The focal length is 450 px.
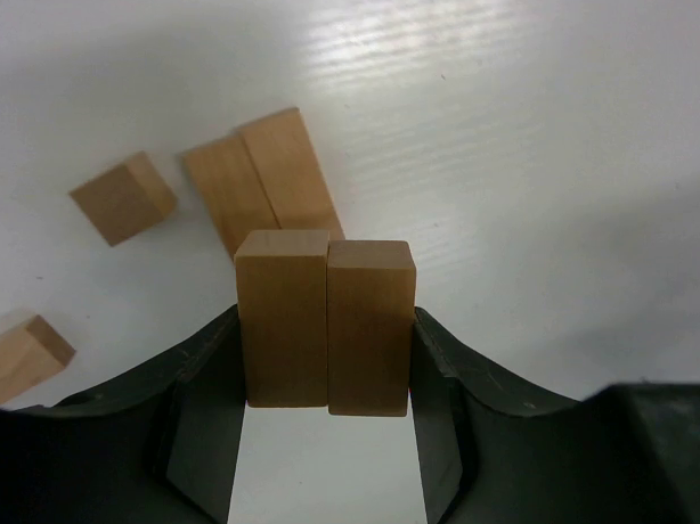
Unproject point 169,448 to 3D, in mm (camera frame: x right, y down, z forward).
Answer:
(-31, 32, 76)

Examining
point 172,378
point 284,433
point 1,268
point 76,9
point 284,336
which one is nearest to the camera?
point 172,378

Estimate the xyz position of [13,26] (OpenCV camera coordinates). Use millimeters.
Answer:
(-120, -84, 157)

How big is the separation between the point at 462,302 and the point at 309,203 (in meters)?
0.10

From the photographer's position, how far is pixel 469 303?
0.768 ft

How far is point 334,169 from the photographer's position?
195 mm

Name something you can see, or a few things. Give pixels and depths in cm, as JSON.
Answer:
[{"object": "white table", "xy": [529, 123], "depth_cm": 20.1}, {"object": "short cube", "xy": [123, 197], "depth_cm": 16.3}]

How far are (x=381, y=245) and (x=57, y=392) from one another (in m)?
0.19

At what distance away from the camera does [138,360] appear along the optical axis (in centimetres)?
21.7

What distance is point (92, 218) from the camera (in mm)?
164

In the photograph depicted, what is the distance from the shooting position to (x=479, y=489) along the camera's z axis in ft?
0.22

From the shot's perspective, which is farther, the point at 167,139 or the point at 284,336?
the point at 167,139

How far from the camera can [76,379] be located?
8.50 inches

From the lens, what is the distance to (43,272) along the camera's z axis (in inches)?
7.60

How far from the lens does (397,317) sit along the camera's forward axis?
12.8 centimetres

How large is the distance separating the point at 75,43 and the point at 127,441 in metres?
0.16

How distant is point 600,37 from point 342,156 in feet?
0.40

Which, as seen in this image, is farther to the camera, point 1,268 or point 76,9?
point 1,268
